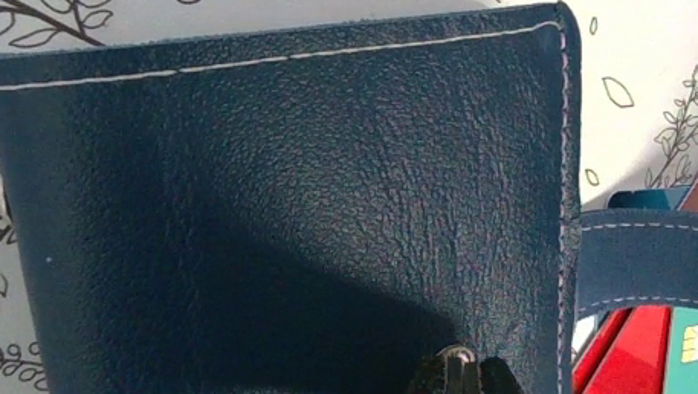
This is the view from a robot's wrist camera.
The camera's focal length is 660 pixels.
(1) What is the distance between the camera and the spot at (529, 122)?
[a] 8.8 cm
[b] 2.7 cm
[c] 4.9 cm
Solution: [a] 8.8 cm
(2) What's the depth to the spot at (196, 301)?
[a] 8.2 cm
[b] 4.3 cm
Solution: [a] 8.2 cm
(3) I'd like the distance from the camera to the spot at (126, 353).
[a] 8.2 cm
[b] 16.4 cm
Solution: [a] 8.2 cm
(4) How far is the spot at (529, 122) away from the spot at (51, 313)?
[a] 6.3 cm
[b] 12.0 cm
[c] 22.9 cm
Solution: [a] 6.3 cm
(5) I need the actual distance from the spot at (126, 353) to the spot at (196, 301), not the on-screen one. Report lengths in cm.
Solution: 1.0 cm.
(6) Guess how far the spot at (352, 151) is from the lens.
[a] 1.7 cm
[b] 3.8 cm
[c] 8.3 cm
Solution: [c] 8.3 cm
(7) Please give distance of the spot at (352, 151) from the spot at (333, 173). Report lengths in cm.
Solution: 0.3 cm.
